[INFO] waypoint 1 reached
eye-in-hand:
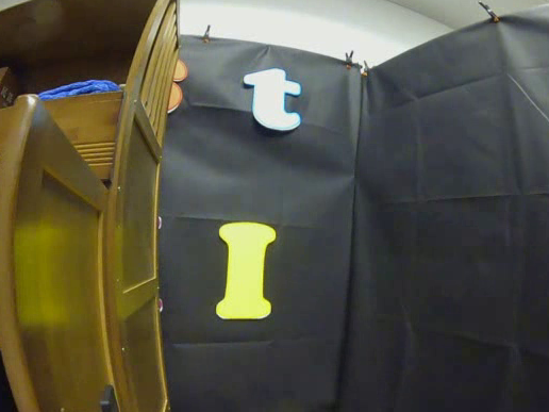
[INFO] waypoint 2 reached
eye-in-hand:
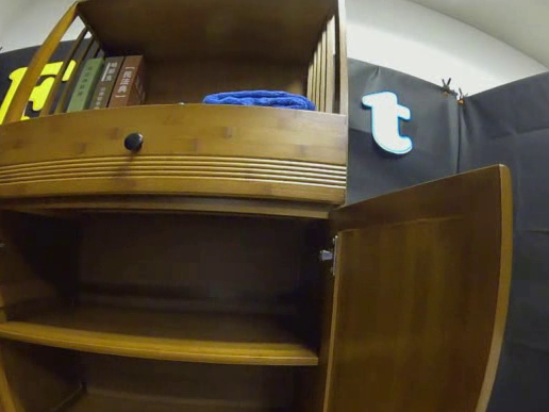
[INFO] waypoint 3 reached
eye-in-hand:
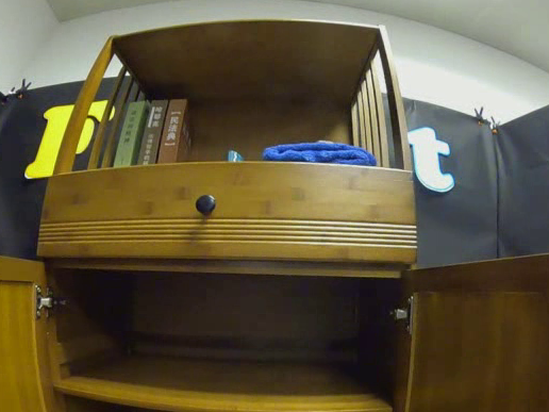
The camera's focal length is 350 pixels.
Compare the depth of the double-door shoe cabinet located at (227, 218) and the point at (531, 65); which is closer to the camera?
The double-door shoe cabinet located at (227, 218)
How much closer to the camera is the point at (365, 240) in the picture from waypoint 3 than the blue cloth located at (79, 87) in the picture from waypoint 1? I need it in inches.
2.5 in
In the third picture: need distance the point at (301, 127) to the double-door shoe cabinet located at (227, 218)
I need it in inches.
23.0 in
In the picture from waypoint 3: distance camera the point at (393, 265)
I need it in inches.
16.8 in
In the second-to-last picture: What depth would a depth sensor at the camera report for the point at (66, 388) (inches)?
22.4 in
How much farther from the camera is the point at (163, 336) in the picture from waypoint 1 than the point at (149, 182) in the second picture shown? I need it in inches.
18.7 in
